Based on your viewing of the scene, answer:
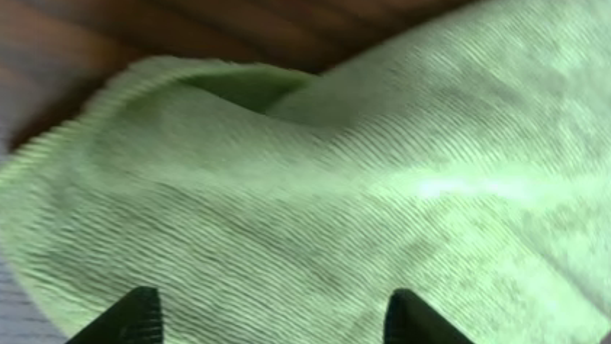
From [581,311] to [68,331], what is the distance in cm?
26.1

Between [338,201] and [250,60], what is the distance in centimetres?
6.6

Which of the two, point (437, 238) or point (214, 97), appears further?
point (437, 238)

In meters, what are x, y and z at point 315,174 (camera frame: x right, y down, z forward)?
(0.003, 0.001, 0.151)

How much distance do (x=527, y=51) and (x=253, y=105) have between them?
0.120 metres

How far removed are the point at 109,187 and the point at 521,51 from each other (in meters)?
0.168

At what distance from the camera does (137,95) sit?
13.2 centimetres

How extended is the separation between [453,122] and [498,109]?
0.090 feet

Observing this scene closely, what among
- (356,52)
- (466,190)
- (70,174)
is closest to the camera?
(70,174)

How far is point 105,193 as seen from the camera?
0.140m

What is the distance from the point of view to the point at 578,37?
0.717 feet

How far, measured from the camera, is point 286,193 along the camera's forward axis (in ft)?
0.558

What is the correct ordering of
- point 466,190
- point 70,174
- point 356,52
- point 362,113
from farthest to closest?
point 466,190
point 356,52
point 362,113
point 70,174

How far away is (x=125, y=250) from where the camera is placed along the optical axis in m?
0.147

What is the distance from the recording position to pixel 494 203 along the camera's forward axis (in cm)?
22.2

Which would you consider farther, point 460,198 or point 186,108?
point 460,198

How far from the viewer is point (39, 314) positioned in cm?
15.1

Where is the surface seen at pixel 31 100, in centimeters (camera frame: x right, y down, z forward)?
(-8.3, -2.1, 13.5)

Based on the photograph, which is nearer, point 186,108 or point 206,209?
point 186,108

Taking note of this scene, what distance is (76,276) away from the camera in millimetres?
136

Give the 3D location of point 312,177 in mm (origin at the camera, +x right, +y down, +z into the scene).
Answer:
(2, 2, 154)

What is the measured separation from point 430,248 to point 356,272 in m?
0.037

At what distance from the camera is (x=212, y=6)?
0.151 m
